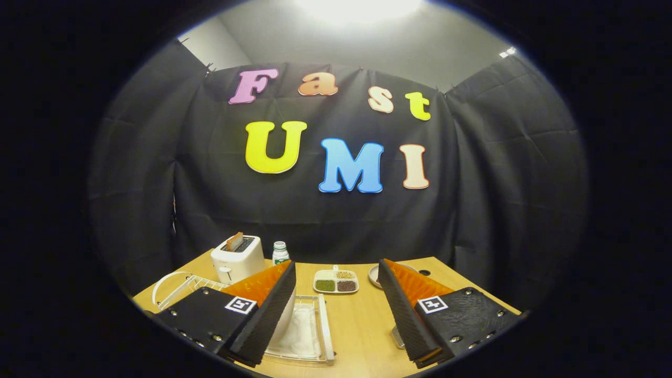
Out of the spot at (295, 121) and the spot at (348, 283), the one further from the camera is the spot at (295, 121).
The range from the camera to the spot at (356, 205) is 88.5cm.
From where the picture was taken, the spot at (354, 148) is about 88.0cm away.
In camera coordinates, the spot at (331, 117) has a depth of 85.4cm.
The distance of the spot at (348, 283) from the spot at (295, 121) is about 89.6cm.
